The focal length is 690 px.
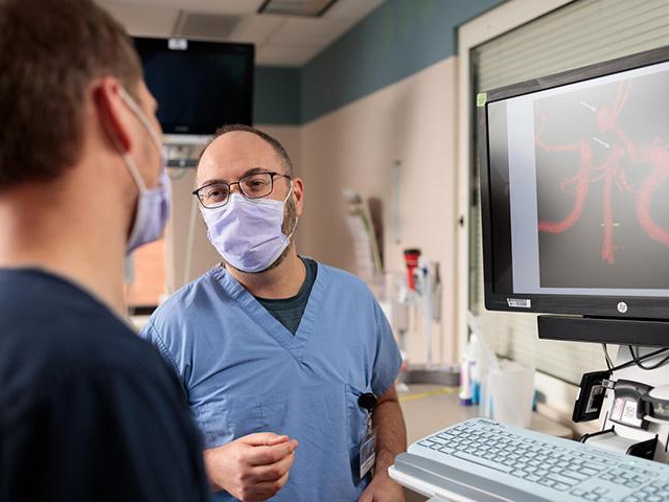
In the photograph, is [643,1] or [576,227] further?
[643,1]

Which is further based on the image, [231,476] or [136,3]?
[136,3]

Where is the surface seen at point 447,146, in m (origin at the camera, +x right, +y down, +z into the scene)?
(0.41, -0.38, 2.48)

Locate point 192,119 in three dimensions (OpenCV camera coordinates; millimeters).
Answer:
(-630, -583, 3081)

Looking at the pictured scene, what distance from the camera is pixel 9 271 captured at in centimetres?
57

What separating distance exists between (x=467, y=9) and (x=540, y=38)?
445 millimetres

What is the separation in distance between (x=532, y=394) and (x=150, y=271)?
4.67 m

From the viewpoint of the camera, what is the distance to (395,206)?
2.95m

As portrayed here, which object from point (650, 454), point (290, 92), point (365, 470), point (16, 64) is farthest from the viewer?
point (290, 92)

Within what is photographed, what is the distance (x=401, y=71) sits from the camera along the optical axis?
2.89m

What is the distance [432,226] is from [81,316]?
2.14 metres

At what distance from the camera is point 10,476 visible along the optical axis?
1.64 ft

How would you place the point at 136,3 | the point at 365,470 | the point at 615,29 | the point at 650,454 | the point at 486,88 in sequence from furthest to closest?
the point at 136,3 > the point at 486,88 > the point at 615,29 > the point at 365,470 > the point at 650,454

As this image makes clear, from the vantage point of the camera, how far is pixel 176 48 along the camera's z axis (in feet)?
9.84

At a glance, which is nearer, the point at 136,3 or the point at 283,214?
the point at 283,214

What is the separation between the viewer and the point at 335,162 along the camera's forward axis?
3.81 metres

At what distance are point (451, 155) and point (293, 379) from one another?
1.38 m

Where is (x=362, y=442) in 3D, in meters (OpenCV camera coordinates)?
(0.06, 0.38, 1.37)

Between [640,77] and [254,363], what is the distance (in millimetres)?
823

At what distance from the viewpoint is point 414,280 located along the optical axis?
2.58 m

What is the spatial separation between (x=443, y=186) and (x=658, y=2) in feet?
3.54

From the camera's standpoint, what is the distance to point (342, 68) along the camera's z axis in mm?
3685

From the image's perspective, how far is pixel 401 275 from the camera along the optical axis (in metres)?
2.84
